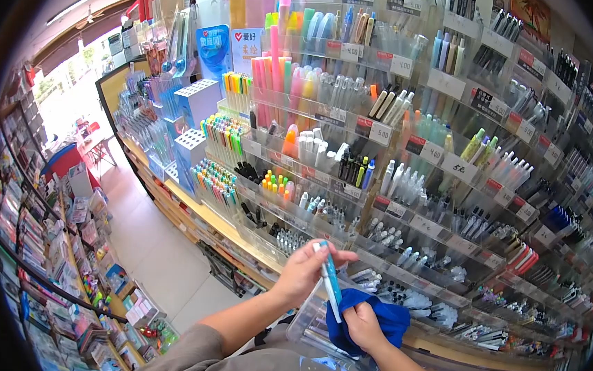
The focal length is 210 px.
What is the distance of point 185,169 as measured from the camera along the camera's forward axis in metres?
0.635

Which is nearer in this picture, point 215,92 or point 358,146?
point 358,146

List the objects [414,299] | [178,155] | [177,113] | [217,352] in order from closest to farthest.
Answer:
[217,352] < [414,299] < [178,155] < [177,113]

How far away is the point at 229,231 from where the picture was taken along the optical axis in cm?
63.2

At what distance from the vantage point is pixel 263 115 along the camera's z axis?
420mm

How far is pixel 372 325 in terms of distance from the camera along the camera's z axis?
0.852ft

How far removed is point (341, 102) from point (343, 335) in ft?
1.280

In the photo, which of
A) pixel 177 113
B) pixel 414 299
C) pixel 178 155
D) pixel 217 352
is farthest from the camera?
pixel 177 113

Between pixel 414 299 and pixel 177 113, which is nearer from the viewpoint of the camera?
pixel 414 299

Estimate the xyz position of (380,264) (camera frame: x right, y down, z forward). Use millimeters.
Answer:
(152, 145, 347)

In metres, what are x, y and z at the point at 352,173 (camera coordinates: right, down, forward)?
(0.087, -0.019, 0.320)

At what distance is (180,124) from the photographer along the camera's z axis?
2.308 feet

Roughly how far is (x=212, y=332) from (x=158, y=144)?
76.7 centimetres

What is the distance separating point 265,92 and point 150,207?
2.313 m

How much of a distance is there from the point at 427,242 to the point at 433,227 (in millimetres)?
63

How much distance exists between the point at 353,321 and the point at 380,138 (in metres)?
0.280

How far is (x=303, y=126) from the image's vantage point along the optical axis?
38.0cm

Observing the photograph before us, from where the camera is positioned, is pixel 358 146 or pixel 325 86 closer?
pixel 325 86

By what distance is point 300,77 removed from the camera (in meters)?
0.319

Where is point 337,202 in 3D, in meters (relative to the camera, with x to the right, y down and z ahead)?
(0.074, 0.030, 0.385)

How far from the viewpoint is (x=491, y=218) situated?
241 millimetres

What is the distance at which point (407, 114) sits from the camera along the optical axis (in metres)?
0.254

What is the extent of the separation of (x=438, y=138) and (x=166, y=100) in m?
0.879
